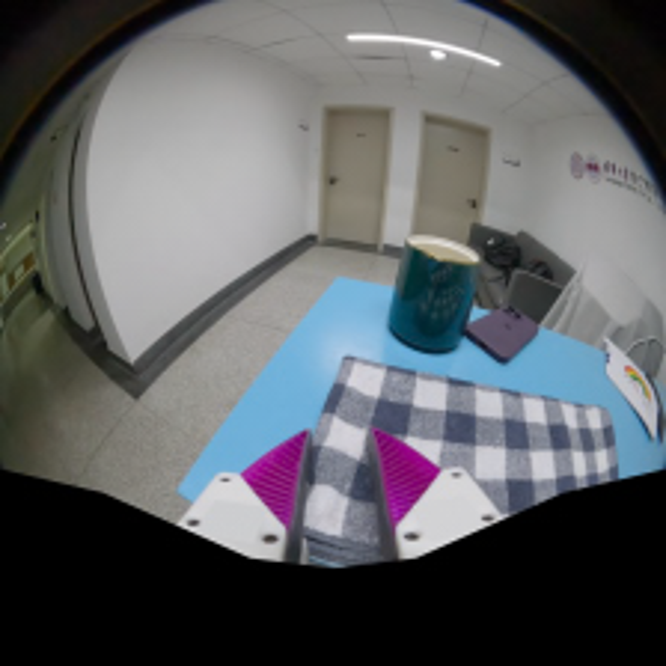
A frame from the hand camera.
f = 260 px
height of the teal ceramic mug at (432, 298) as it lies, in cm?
12
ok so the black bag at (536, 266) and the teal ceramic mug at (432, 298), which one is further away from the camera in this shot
black bag
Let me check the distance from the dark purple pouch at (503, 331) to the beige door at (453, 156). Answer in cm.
354
